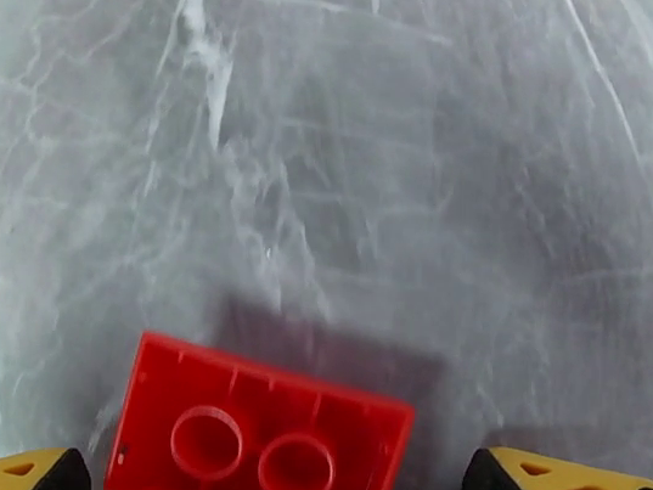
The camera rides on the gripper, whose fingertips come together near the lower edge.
Image up/down needed from the tool axis for the red lego = up
measured depth of the red lego = 80 millimeters
